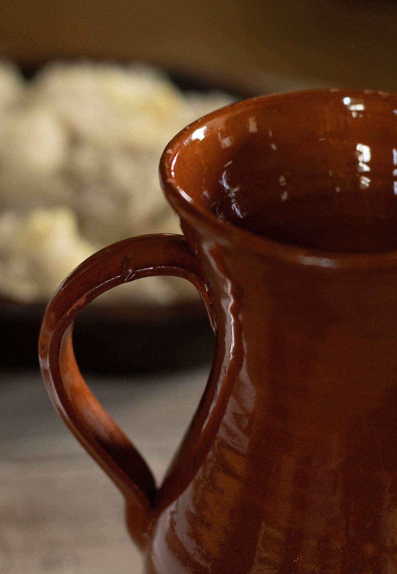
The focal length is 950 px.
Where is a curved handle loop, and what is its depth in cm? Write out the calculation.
Pixel: (71, 378)
Endpoints: (117, 243), (138, 543)
Span in the image = √((138 − 117)² + (543 − 243)²) = 301 px
True span ≈ 10.5 cm
Distance = focal length × true span / span in the image = 950 × 10.5 / 301 = 33.1 cm
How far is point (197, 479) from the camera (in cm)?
31.4
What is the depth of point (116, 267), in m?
0.307
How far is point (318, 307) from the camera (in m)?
0.263
